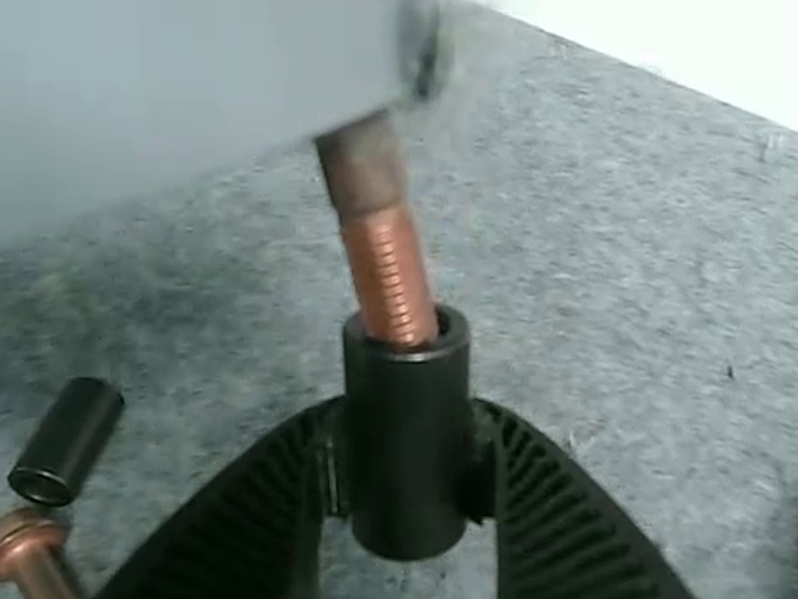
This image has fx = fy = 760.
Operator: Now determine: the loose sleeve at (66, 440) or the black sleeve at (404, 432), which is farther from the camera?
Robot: the loose sleeve
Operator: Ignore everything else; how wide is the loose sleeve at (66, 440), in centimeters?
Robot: 1.8cm
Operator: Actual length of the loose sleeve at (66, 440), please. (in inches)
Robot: 1.5in
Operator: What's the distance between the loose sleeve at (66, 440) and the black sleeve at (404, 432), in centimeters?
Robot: 14.3cm
